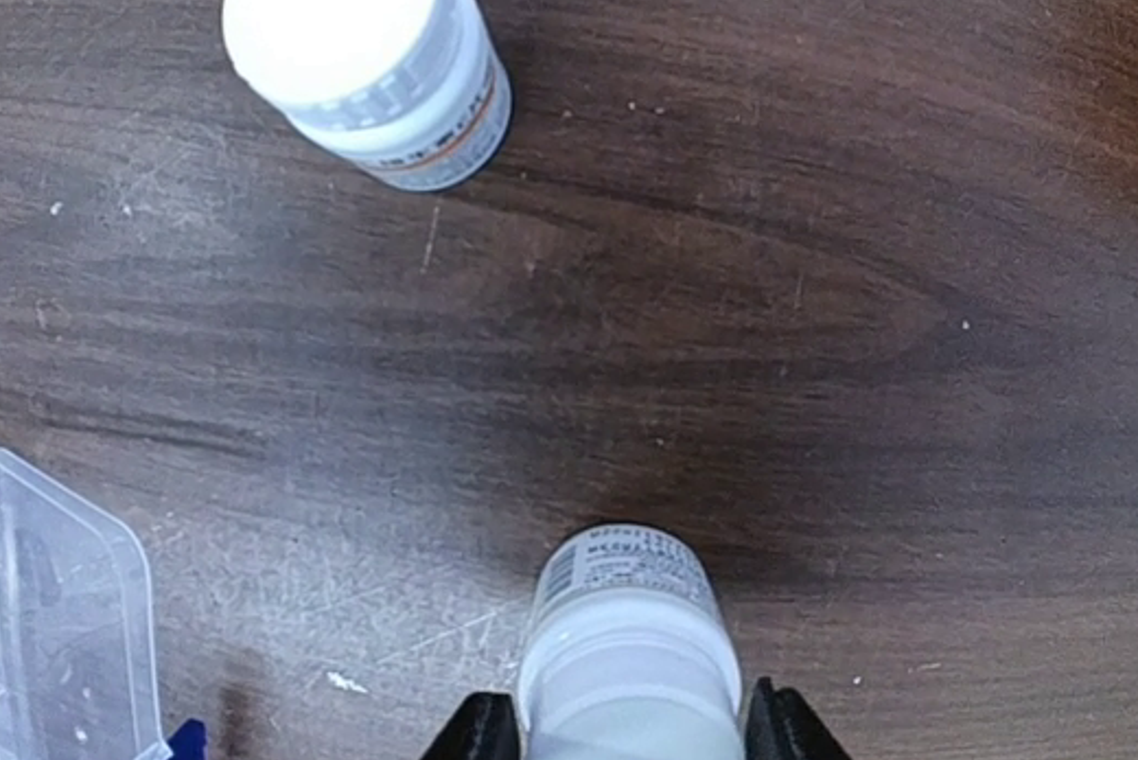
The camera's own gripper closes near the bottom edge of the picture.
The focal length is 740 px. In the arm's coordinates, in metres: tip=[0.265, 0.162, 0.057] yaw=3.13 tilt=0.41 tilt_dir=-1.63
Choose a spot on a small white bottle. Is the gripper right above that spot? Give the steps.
Small white bottle: pixel (355, 31)
Spot straight below the gripper: (633, 725)
Offset right in the image ≈ -0.031 m
Offset up in the image ≈ 0.090 m
Image right, in the arm's axes = (cos(yaw), sin(yaw)) = (cos(3.13), sin(3.13)) = (-1.000, 0.012)
Image up, in the arm's axes = (-sin(yaw), cos(yaw)) = (-0.012, -1.000)
Move = offset right · image right + offset up · image up = -0.031 · (-1.000, 0.012) + 0.090 · (-0.012, -1.000) = (0.030, -0.090) m
Goal = tip + move = (0.265, 0.162) + (0.030, -0.090) = (0.295, 0.072) m
Length of the move = √(0.030² + (-0.090)²) = 0.095 m
Lined up (within 0.02 m)? 0.095 ≥ 0.02, so no
